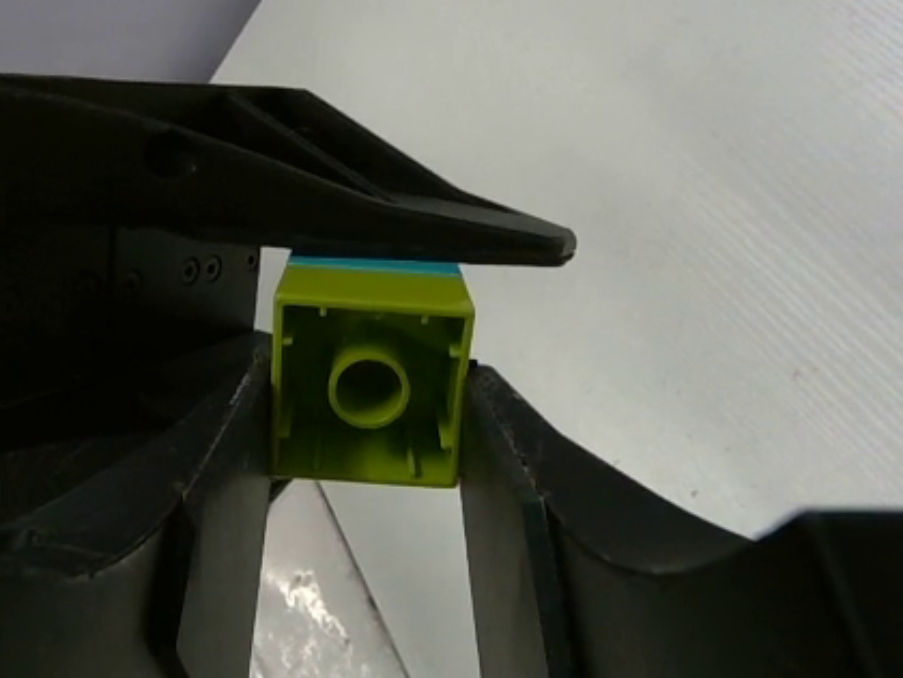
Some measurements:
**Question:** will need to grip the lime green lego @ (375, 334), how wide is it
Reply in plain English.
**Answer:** I'd put it at 31 millimetres.

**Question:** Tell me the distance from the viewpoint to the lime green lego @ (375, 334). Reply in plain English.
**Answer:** Maybe 140 millimetres.

